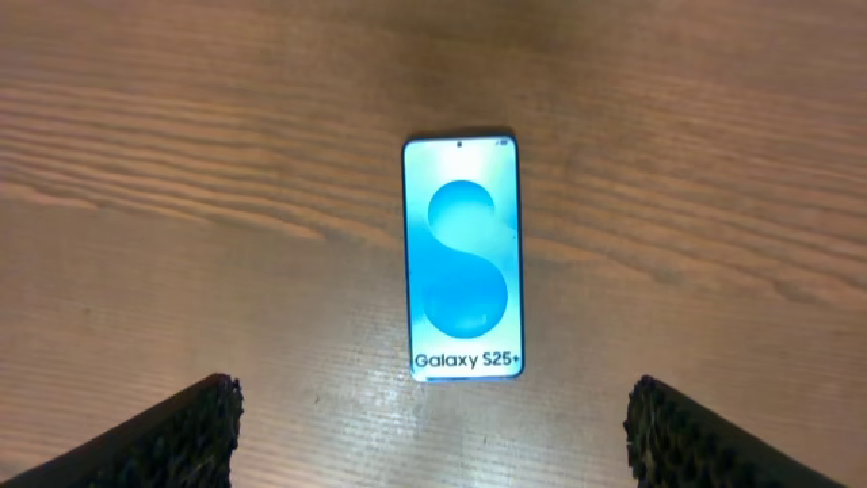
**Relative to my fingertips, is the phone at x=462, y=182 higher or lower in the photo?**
Higher.

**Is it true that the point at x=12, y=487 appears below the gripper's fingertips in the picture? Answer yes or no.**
Yes.

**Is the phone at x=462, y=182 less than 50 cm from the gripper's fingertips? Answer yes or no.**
Yes.

